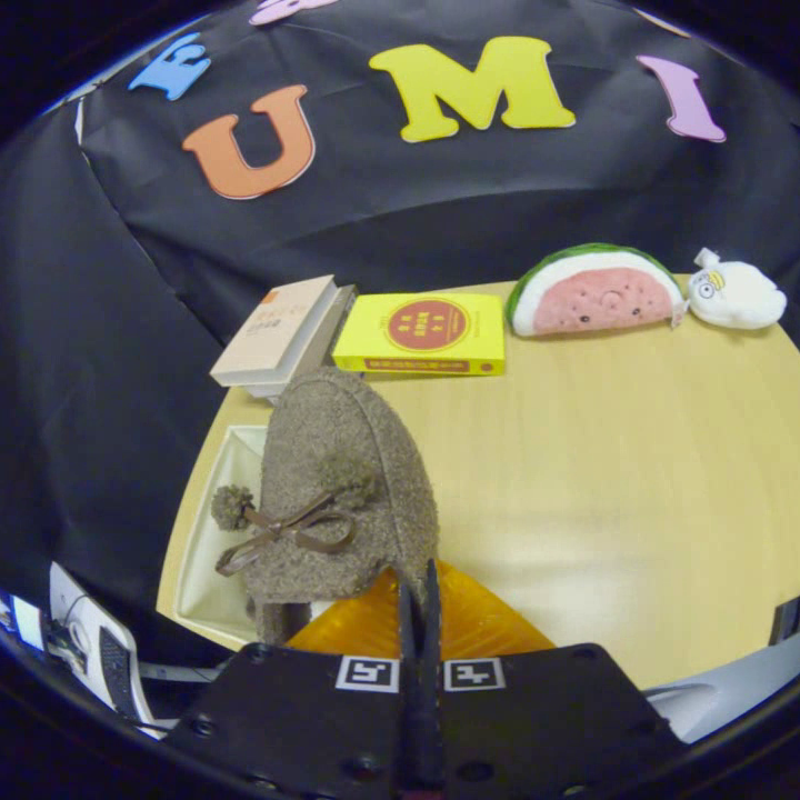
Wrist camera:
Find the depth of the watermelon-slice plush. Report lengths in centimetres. 48.3 cm
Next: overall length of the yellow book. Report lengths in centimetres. 26.4 cm
